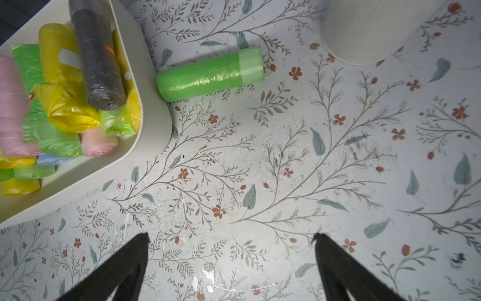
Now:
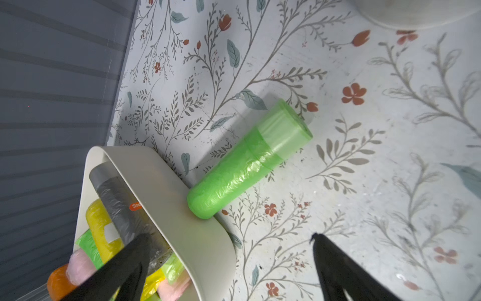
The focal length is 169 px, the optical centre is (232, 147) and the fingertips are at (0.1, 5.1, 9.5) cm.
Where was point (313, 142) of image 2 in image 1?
[262, 88]
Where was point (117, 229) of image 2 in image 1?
[81, 54]
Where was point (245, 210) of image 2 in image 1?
[194, 112]
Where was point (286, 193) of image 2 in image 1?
[229, 112]
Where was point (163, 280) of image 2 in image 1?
[97, 126]
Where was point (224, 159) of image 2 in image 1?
[202, 62]
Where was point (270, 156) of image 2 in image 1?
[236, 76]
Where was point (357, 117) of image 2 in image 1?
[290, 86]
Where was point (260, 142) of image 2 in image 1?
[236, 60]
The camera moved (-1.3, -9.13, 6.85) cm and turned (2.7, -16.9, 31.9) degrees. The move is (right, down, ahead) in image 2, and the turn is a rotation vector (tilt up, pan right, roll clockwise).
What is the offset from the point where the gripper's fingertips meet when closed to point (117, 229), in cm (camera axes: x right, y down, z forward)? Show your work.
In image 1: (81, 54)
Lens distortion: small, but non-square pixels can throw off triangulation
Estimated depth ≈ 19.2 cm
Right of the camera ≈ -13.1 cm
Down from the camera ≈ 8.7 cm
From the fingertips = (right, down, depth) − fingertips = (-13.1, 8.7, 19.2) − (0.1, 5.1, 9.5) = (-13.2, 3.6, 9.7) cm
Would closing now pinch that exact spot? no
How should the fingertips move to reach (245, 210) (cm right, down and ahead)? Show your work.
In image 1: (194, 112)
Lens distortion: small, but non-square pixels can throw off triangulation
Estimated depth ≈ 20.4 cm
Right of the camera ≈ 1.5 cm
Down from the camera ≈ 7.1 cm
From the fingertips = (right, down, depth) − fingertips = (1.5, 7.1, 20.4) − (0.1, 5.1, 9.5) = (1.4, 2.0, 10.9) cm
Would closing now pinch that exact spot? no
